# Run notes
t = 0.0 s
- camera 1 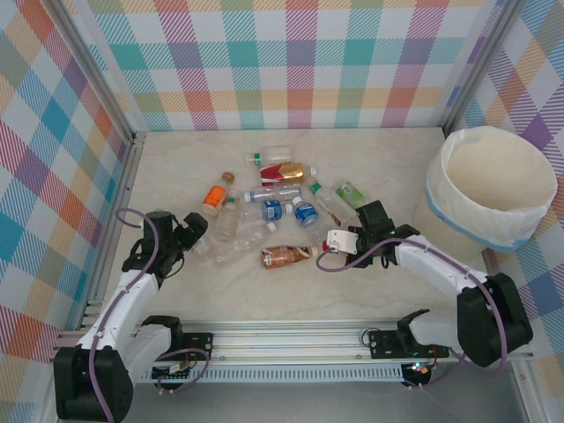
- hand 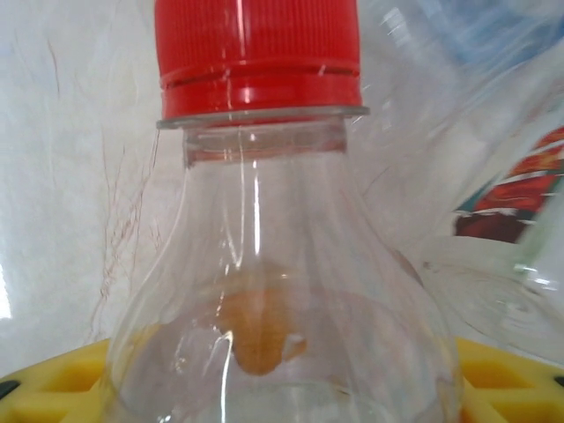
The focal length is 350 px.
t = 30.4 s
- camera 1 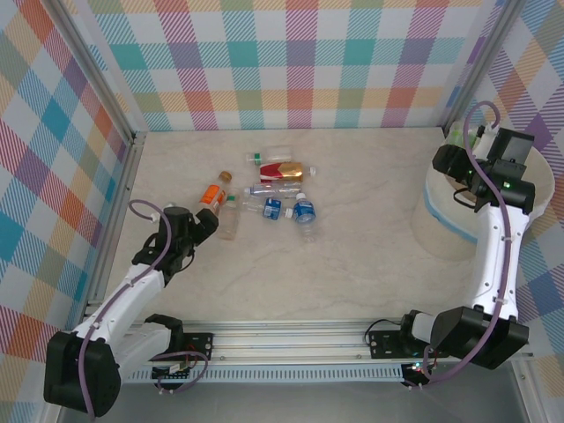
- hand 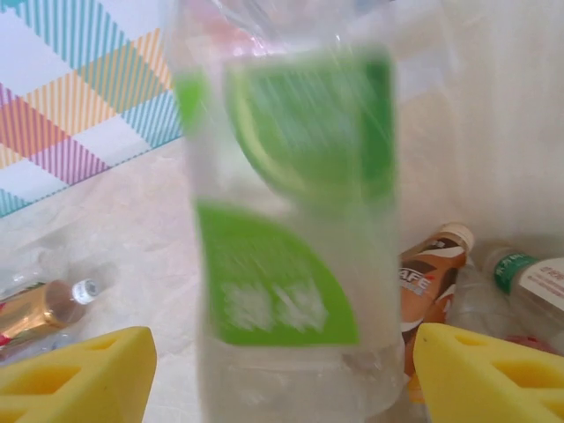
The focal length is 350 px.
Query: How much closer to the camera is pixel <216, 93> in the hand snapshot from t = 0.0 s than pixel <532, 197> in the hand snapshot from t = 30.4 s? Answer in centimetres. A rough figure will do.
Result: 17 cm
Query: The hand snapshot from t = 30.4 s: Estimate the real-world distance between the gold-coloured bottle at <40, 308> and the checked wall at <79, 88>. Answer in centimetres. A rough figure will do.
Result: about 30 cm
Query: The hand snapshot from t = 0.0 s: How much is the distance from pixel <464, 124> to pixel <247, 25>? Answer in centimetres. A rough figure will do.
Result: about 15 cm
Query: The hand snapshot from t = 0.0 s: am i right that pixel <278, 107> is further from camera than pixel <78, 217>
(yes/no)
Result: no
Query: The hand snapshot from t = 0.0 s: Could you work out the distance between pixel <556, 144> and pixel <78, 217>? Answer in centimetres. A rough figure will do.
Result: about 18 cm
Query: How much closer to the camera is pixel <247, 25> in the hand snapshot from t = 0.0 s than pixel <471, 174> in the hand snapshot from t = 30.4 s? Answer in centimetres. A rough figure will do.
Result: 18 cm
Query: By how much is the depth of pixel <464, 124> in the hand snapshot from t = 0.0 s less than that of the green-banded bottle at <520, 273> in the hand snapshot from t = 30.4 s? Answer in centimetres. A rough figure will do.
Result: 9 cm
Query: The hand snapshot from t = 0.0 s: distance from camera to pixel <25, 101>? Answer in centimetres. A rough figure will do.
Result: about 11 cm
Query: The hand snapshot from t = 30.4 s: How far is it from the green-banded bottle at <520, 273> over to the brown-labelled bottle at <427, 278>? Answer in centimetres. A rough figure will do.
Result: about 7 cm
